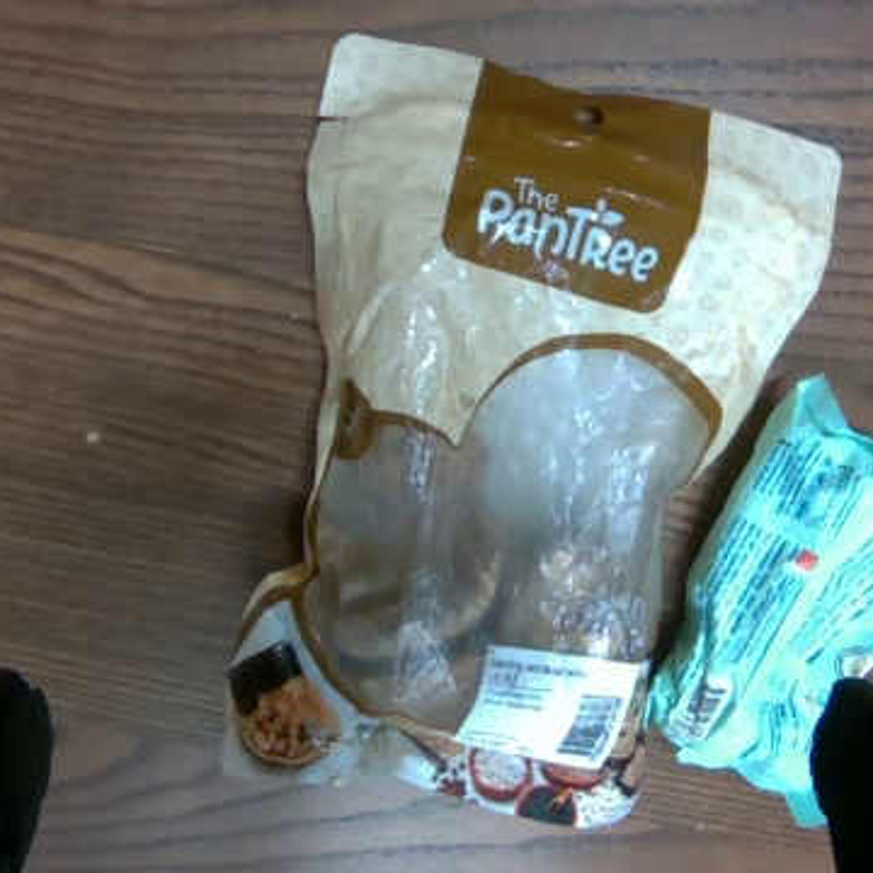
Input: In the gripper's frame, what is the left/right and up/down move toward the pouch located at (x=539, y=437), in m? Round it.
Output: 0.03 m right, 0.03 m down
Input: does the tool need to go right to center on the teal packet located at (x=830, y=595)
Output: Yes
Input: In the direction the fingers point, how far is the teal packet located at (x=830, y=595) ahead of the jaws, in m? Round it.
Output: 0.12 m
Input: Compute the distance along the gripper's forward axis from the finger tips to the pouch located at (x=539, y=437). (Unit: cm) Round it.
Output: 13 cm
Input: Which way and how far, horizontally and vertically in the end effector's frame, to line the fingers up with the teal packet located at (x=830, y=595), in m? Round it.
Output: 0.12 m right, 0.07 m down
